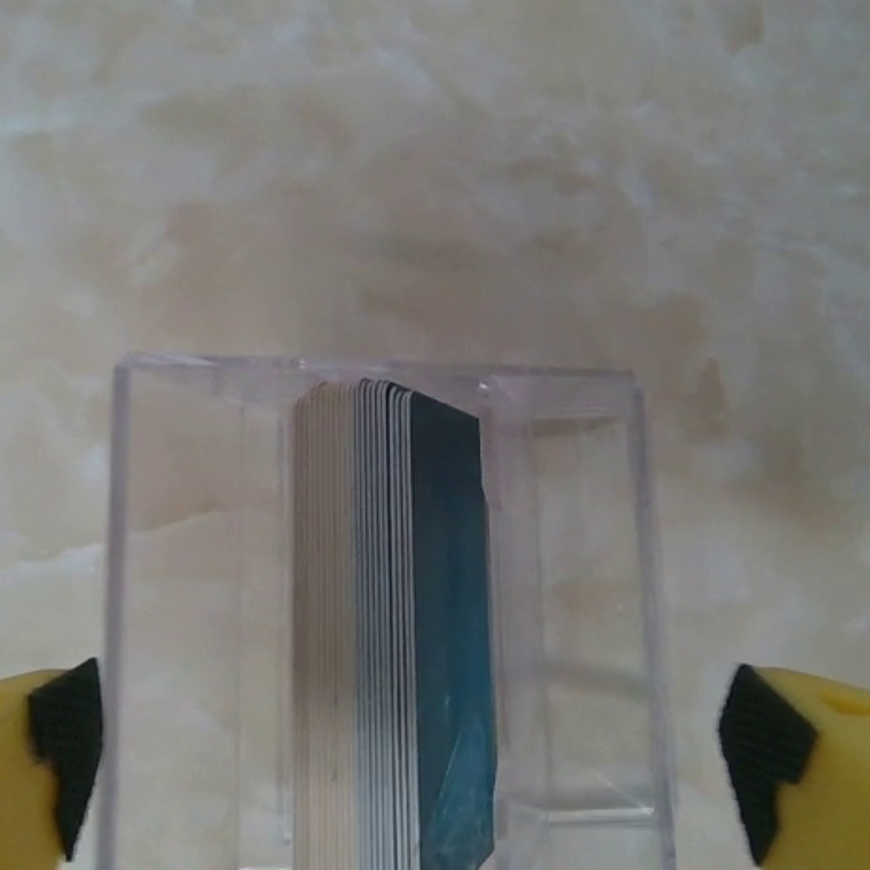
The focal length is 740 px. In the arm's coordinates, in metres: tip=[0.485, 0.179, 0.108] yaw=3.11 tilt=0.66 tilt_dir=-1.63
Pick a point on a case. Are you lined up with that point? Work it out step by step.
Case: at (198, 654)
Spot straight below the gripper: (405, 678)
Error right in the picture ≈ -0.049 m
Error up in the picture ≈ -0.002 m
Picture right, in the arm's axes = (cos(yaw), sin(yaw)) = (cos(3.11), sin(3.11)) = (-1.000, 0.032)
Picture up, in the arm's axes = (-sin(yaw), cos(yaw)) = (-0.032, -1.000)
Move = error right × picture right + error up × picture up = -0.049 × (-1.000, 0.032) + (-0.002) × (-0.032, -1.000) = (0.049, 0.000) m
Goal = tip + move = (0.485, 0.179) + (0.049, 0.000) = (0.534, 0.179) m
Distance to move = √(0.049² + 0.000²) = 0.049 m
Lined up (within 0.02 m)? 0.049 ≥ 0.02, so no
